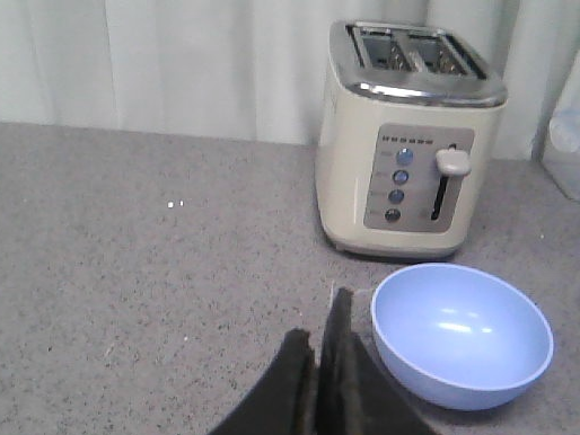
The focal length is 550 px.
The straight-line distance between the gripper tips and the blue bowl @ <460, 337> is 36.4 centimetres.
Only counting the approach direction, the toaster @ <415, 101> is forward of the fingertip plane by 36.4 centimetres.
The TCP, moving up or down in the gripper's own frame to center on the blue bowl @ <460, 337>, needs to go 15.9 centimetres down.
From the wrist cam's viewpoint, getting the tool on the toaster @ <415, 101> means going up.
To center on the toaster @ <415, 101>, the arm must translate right.
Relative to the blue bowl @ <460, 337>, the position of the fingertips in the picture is lower.
